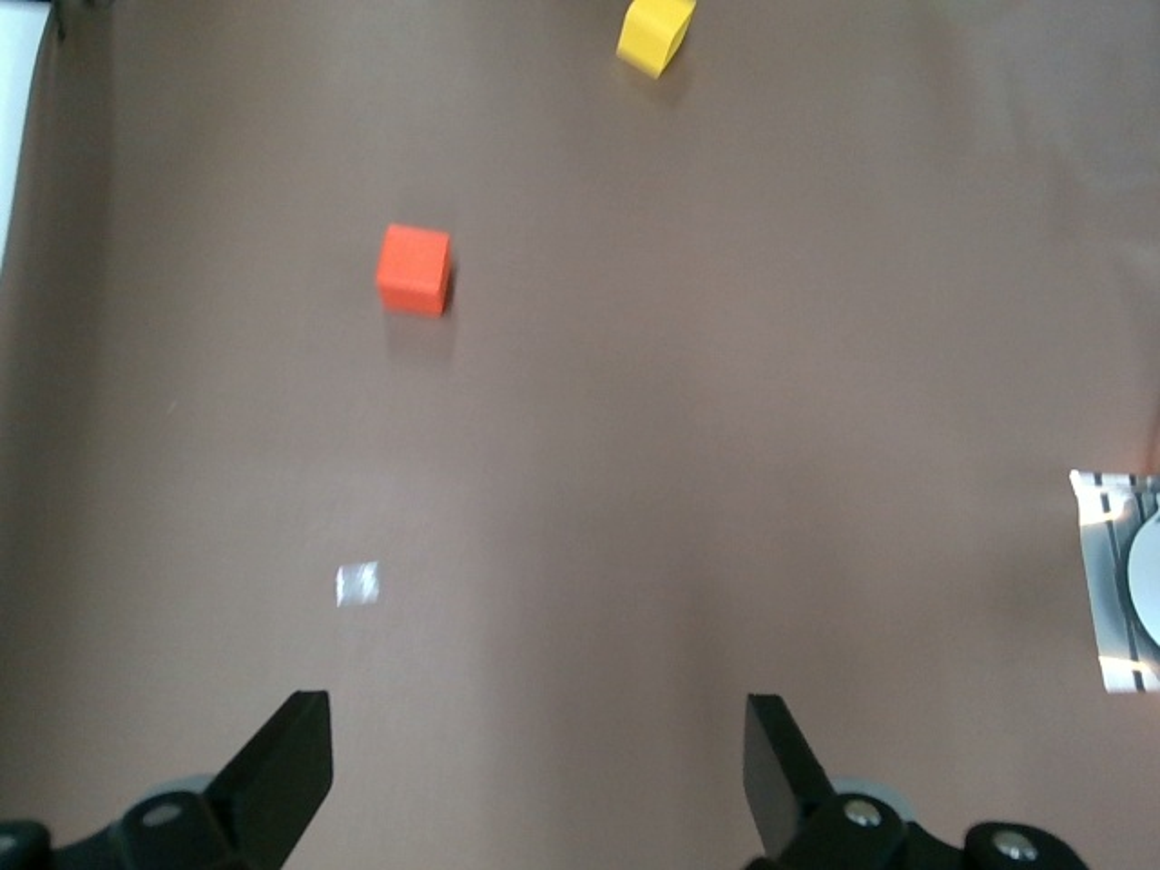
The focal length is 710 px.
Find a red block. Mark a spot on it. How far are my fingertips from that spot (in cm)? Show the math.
Where the fingertips would meet: at (541, 708), depth ≈ 16.4 cm
Red block: at (412, 276), depth ≈ 55.6 cm
Ahead = object depth − fingertip depth = 55.6 − 16.4 = 39.2 cm
Right of the fingertips ≈ -12.7 cm
Down from the fingertips ≈ -19.4 cm
Total distance = √(ahead² + right² + down²) = √(39.2² + (-12.7)² + (-19.4)²) = 45.5 cm
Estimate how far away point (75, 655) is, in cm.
49.5
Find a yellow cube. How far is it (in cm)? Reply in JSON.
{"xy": [649, 37], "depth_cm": 65.0}
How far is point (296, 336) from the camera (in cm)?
57.1
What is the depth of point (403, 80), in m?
0.640
